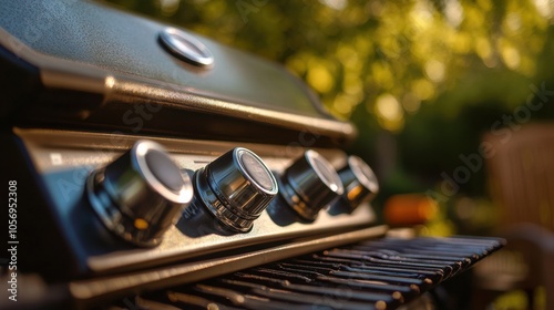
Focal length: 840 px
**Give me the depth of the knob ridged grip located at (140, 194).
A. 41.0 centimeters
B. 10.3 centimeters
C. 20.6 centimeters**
A

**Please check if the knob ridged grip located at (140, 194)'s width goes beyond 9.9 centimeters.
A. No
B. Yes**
A

